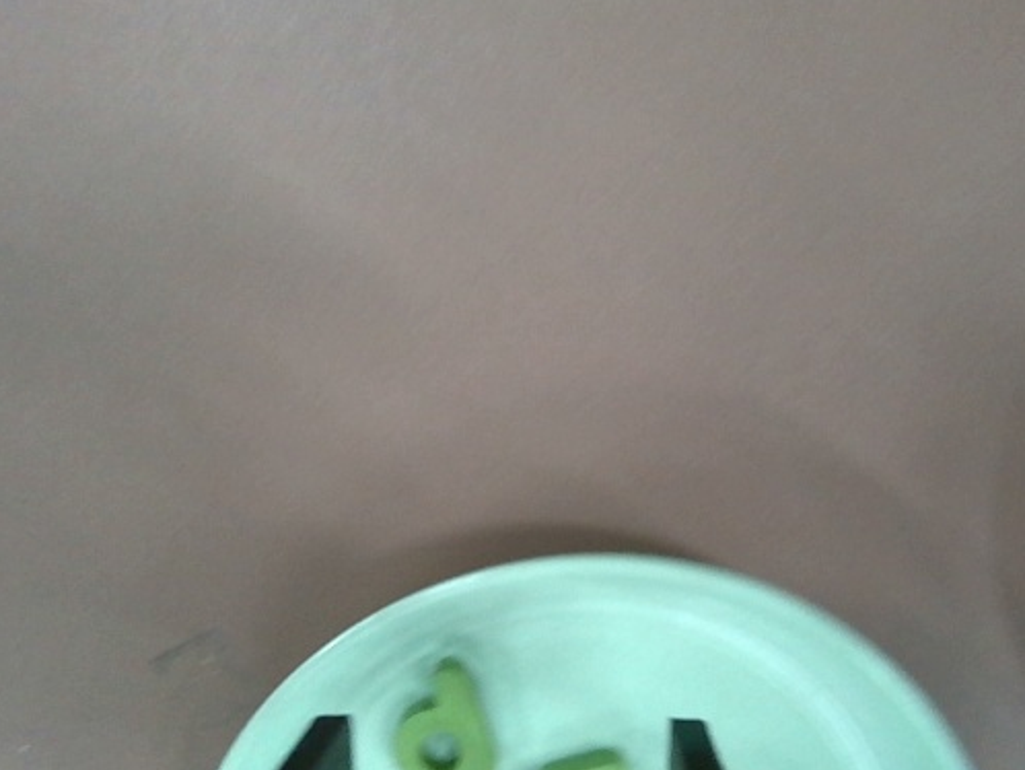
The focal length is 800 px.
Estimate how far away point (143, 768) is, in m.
0.21
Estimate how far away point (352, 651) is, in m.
0.18
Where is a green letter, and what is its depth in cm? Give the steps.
Location: (443, 740)
Edge pixels: (397, 743), (482, 715)
Size in the image = sqrt((482 - 397)**2 + (743 - 715)**2) = 89 px
Actual size ~ 2.2 cm
Depth = focal length * actual size / size in the image = 800 * 2.2 / 89 = 19.8 cm
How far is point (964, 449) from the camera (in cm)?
19.8
